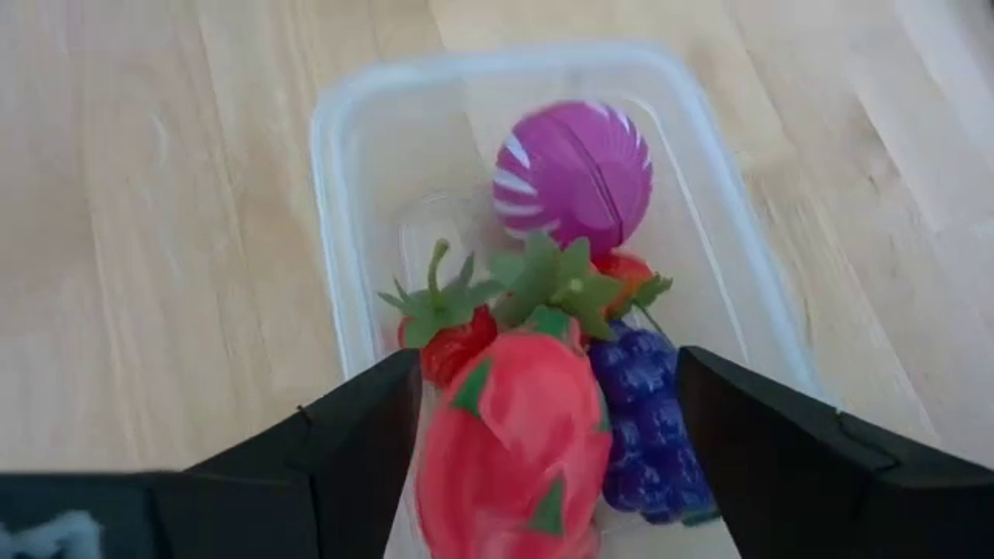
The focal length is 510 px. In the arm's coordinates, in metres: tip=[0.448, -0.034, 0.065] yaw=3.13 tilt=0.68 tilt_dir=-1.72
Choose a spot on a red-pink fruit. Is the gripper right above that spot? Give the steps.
Red-pink fruit: pixel (513, 443)
Spot straight below the gripper: (536, 375)
Error right in the picture ≈ -0.006 m
Error up in the picture ≈ -0.015 m
Picture right, in the arm's axes = (cos(yaw), sin(yaw)) = (cos(3.13), sin(3.13)) = (-1.000, 0.012)
Picture up, in the arm's axes = (-sin(yaw), cos(yaw)) = (-0.012, -1.000)
Move = error right * picture right + error up * picture up = -0.006 * (-1.000, 0.012) + (-0.015) * (-0.012, -1.000) = (0.006, 0.015) m
New position = tip + move = (0.448, -0.034) + (0.006, 0.015) = (0.454, -0.019) m
Length of the move = sqrt(0.006^2 + 0.015^2) = 0.016 m
Lined up (within 0.02 m)? 0.016 < 0.02, so yes
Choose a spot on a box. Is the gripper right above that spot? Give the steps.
Box: pixel (345, 148)
Spot straight below the gripper: (536, 375)
Error right in the picture ≈ -0.062 m
Error up in the picture ≈ 0.094 m
Picture right, in the arm's axes = (cos(yaw), sin(yaw)) = (cos(3.13), sin(3.13)) = (-1.000, 0.012)
Picture up, in the arm's axes = (-sin(yaw), cos(yaw)) = (-0.012, -1.000)
Move = error right * picture right + error up * picture up = -0.062 * (-1.000, 0.012) + 0.094 * (-0.012, -1.000) = (0.061, -0.095) m
New position = tip + move = (0.448, -0.034) + (0.061, -0.095) = (0.509, -0.129) m
Length of the move = sqrt(0.061^2 + (-0.095)^2) = 0.113 m
Lined up (within 0.02 m)? 0.113 >= 0.02, so no
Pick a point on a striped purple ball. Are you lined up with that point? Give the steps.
Striped purple ball: pixel (573, 171)
Spot straight below the gripper: (536, 375)
Error right in the picture ≈ 0.015 m
Error up in the picture ≈ 0.063 m
Picture right, in the arm's axes = (cos(yaw), sin(yaw)) = (cos(3.13), sin(3.13)) = (-1.000, 0.012)
Picture up, in the arm's axes = (-sin(yaw), cos(yaw)) = (-0.012, -1.000)
Move = error right * picture right + error up * picture up = 0.015 * (-1.000, 0.012) + 0.063 * (-0.012, -1.000) = (-0.016, -0.063) m
New position = tip + move = (0.448, -0.034) + (-0.016, -0.063) = (0.432, -0.097) m
Length of the move = sqrt((-0.016)^2 + (-0.063)^2) = 0.065 m
Lined up (within 0.02 m)? 0.065 >= 0.02, so no
